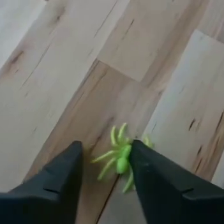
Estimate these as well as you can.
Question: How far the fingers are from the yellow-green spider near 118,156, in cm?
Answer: The gap is 2.1 cm.

